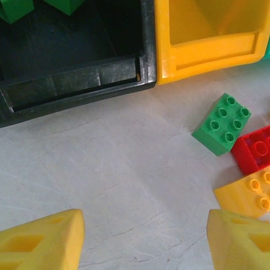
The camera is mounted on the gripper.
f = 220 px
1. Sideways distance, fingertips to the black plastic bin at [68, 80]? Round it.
Left 0.05 m.
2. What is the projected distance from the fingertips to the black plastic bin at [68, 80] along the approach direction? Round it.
0.08 m.
